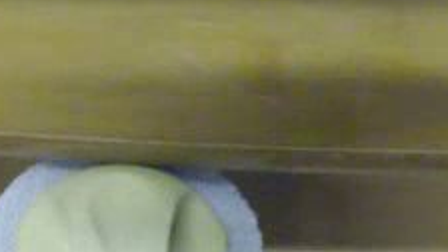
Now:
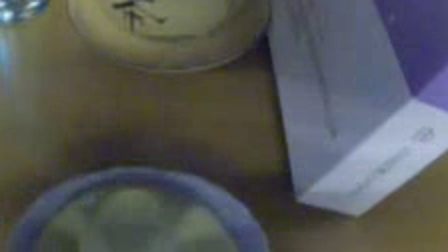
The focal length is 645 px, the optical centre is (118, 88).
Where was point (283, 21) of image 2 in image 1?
out of view
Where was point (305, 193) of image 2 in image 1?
out of view
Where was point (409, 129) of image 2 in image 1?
out of view
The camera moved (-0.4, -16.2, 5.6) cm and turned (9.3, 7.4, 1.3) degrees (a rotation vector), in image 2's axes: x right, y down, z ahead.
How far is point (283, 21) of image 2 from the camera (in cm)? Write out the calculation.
In image 1: out of view, so can't triangulate
Depth ≈ 25.9 cm
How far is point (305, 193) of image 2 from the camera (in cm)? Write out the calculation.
In image 1: out of view, so can't triangulate
Depth ≈ 20.6 cm
